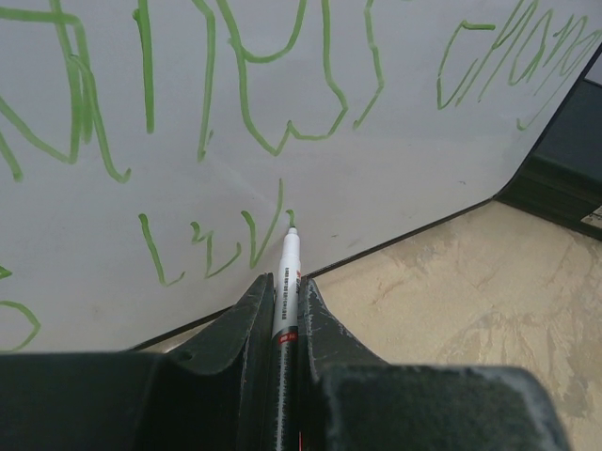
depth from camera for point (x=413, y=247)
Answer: 30.7cm.
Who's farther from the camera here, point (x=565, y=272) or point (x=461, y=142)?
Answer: Point (x=565, y=272).
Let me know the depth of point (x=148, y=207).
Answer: 13.4cm.
